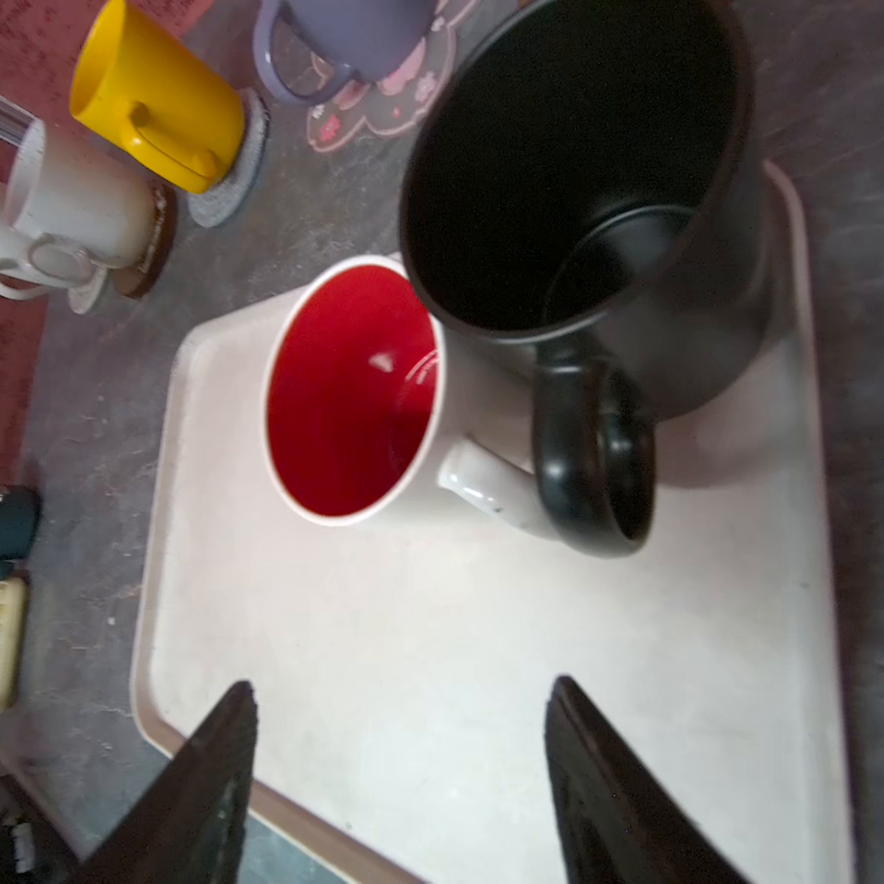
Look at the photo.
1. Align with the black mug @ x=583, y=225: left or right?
right
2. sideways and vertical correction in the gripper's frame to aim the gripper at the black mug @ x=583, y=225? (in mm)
right: 70 mm; up: 69 mm
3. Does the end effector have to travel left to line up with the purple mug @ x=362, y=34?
yes
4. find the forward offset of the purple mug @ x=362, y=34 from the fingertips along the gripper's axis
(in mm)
roughly 273 mm
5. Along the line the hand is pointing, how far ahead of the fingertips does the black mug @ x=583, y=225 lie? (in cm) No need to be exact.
roughly 14 cm
